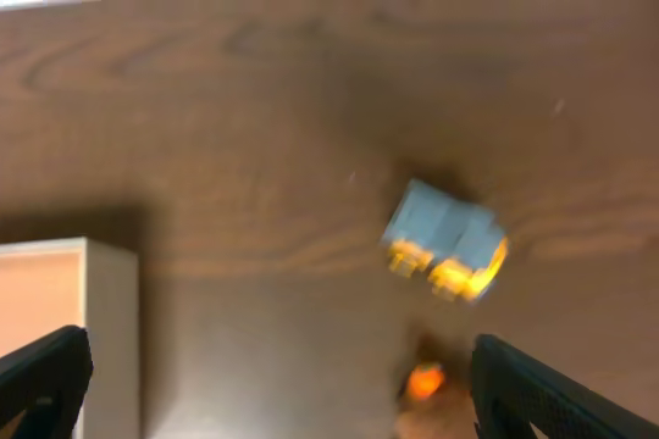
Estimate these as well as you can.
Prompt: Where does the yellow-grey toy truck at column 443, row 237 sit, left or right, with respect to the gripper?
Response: right

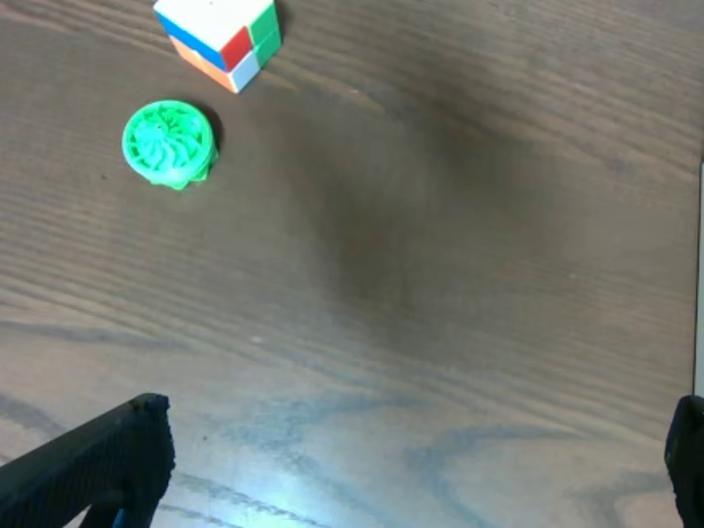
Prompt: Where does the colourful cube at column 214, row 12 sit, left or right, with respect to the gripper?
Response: left

